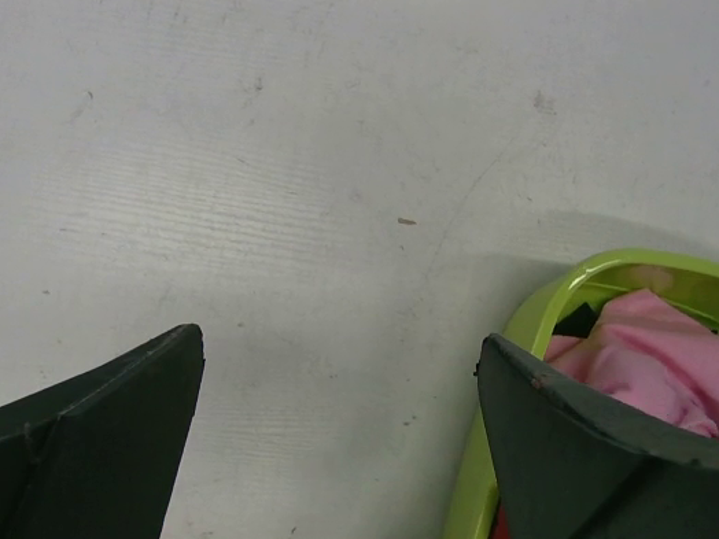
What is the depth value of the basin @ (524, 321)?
about 12.5 in

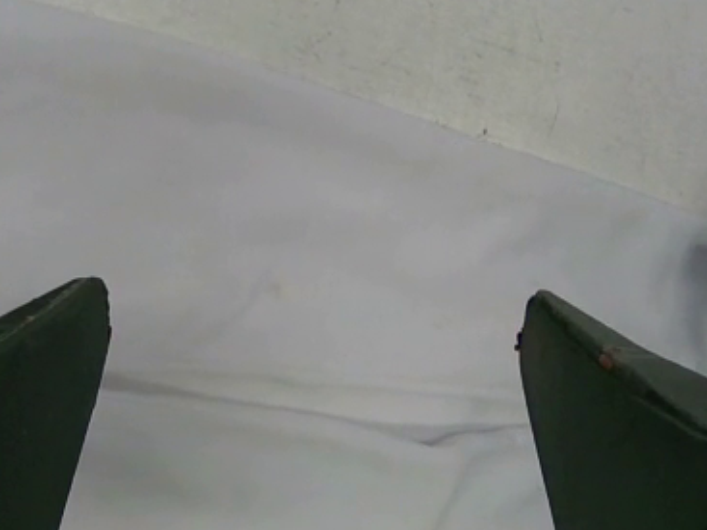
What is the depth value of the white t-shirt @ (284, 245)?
about 12.5 in

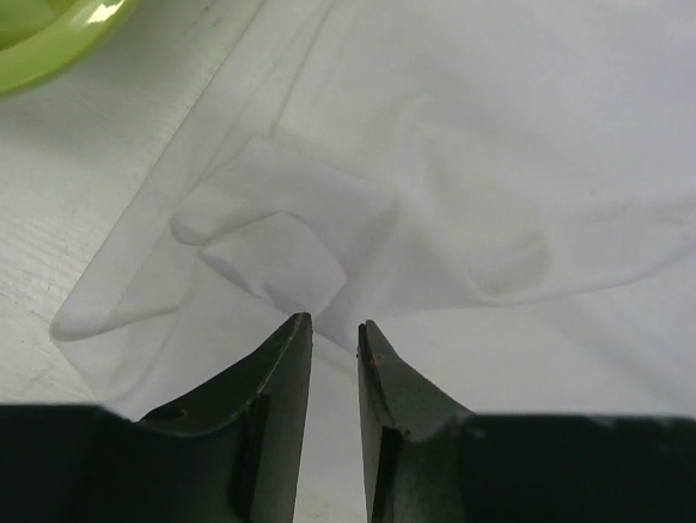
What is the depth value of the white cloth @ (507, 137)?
about 8.8 in

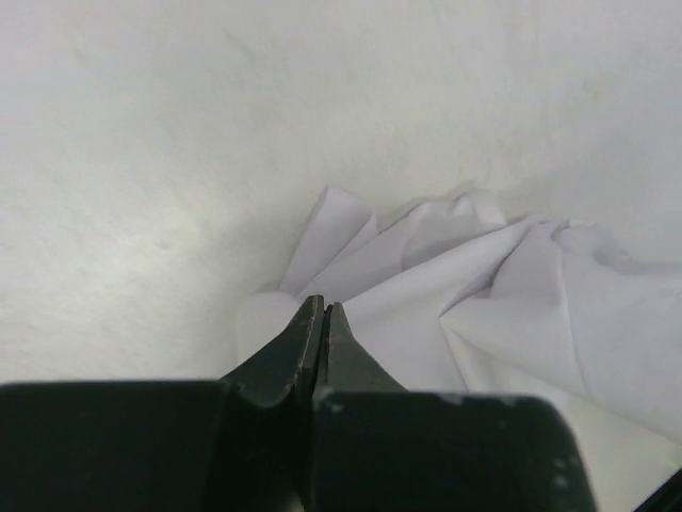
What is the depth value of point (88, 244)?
about 9.5 in

